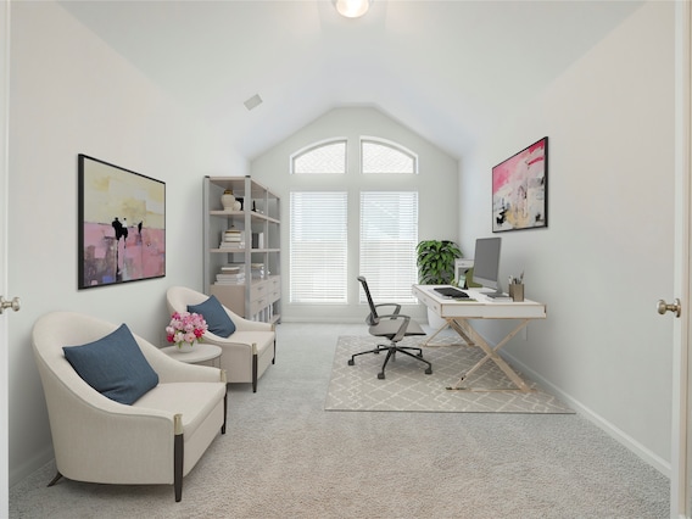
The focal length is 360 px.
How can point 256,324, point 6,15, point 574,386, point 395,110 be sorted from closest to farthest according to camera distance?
point 6,15 → point 574,386 → point 256,324 → point 395,110

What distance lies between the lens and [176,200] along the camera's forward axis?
3.56 m

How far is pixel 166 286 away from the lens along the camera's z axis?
3391mm

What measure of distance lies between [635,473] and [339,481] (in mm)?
1597

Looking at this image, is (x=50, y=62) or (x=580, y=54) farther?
(x=580, y=54)

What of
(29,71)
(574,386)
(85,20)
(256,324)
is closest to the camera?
(29,71)

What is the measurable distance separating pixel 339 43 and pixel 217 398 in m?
3.73

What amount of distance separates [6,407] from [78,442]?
1.46 feet

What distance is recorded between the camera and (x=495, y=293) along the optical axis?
3.45m

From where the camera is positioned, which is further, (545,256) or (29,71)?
(545,256)

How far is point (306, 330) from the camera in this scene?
5418 millimetres

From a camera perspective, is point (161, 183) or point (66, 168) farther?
point (161, 183)

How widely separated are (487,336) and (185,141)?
4.10 m

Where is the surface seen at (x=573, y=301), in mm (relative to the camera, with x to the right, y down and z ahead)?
(1735, 321, 2802)

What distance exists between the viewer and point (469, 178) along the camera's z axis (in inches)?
210

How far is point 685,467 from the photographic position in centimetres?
137

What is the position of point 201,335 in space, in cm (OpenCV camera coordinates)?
(-112, 59, 280)

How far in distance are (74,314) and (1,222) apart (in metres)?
0.91

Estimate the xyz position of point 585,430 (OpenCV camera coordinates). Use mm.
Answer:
(1593, 1139, 2442)

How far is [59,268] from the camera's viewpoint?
2.14 meters

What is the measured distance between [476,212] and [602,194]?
8.46ft

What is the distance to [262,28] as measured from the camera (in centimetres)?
321

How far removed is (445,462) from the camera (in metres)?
2.07
